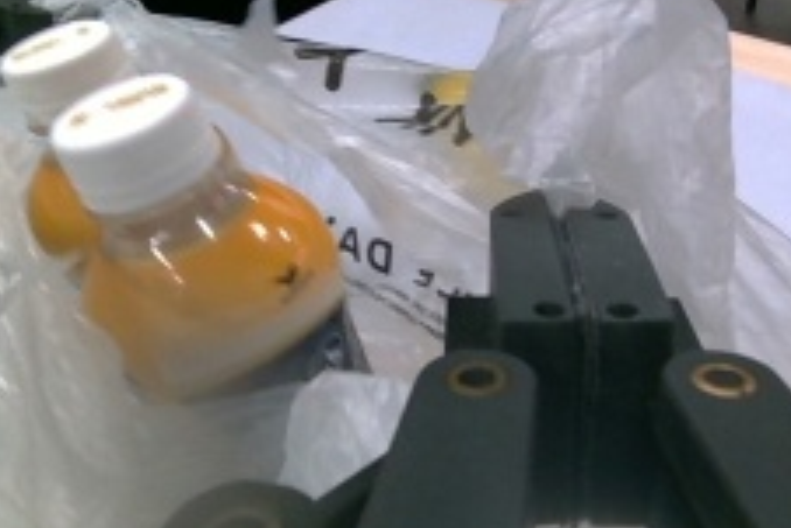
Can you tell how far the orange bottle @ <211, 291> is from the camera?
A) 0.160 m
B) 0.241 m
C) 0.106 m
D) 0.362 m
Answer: A
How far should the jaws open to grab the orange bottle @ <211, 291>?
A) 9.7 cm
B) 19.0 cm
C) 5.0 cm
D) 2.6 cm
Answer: C
